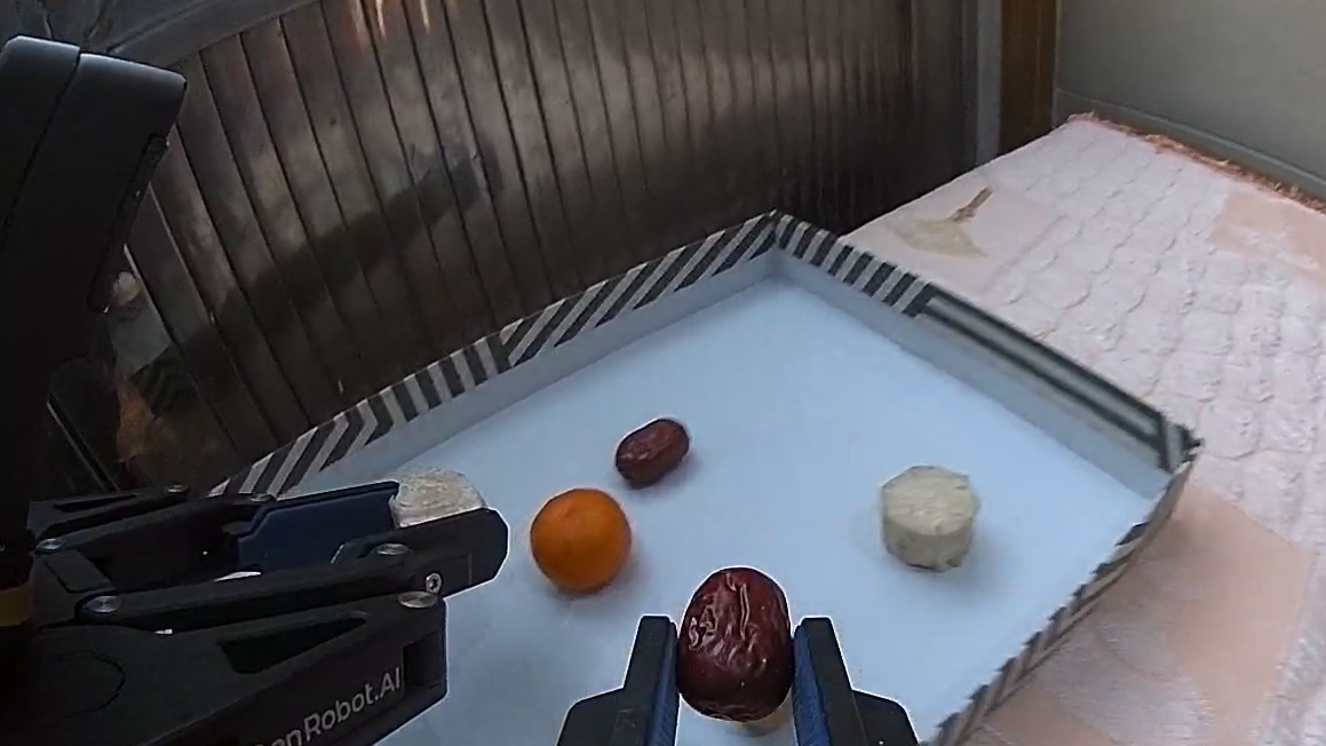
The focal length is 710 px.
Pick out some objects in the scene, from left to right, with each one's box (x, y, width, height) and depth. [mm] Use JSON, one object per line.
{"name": "orange fruit", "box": [530, 489, 102, 105], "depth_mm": 207}
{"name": "small brown nut", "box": [614, 419, 76, 68], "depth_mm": 244}
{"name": "white cylindrical piece", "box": [881, 466, 98, 105], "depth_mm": 202}

